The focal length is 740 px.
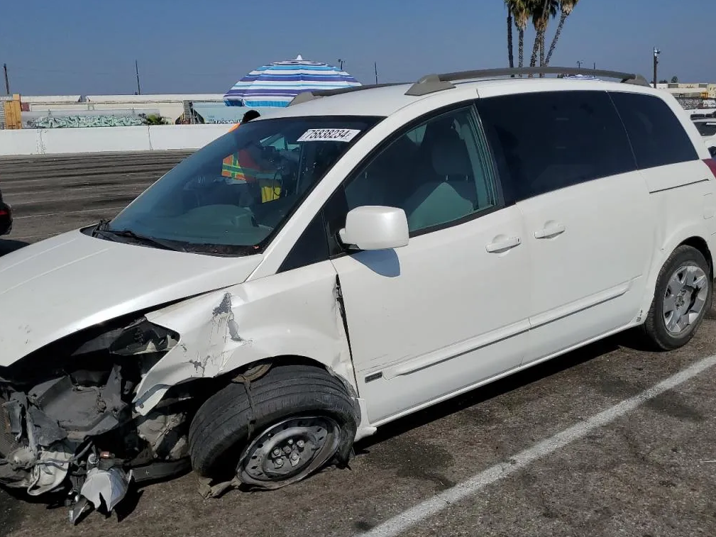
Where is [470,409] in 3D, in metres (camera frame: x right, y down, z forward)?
(0.64, 0.81, 4.25)

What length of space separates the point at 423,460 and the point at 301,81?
12.0m

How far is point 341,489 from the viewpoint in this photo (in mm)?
3406

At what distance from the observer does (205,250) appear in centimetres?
326

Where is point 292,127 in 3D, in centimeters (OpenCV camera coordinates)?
(-35, -75, 399)

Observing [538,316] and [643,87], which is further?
[643,87]

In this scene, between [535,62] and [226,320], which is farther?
[535,62]

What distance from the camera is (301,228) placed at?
128 inches

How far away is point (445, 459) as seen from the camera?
12.1 ft

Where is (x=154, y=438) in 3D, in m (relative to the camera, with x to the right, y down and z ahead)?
(-0.87, 0.72, 3.13)

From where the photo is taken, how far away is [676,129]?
5061 mm

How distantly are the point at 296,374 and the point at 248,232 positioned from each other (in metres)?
0.68

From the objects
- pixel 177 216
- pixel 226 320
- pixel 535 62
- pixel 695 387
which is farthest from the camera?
pixel 535 62

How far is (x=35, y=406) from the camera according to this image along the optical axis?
117 inches

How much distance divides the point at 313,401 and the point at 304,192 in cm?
94

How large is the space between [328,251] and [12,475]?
162cm

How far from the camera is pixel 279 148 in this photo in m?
3.86

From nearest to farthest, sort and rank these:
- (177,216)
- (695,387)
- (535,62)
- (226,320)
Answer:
(226,320)
(177,216)
(695,387)
(535,62)

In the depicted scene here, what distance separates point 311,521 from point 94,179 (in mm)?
17542

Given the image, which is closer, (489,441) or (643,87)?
(489,441)

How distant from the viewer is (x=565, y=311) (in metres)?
4.13

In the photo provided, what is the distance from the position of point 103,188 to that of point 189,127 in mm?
21909

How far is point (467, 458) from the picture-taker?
368 cm
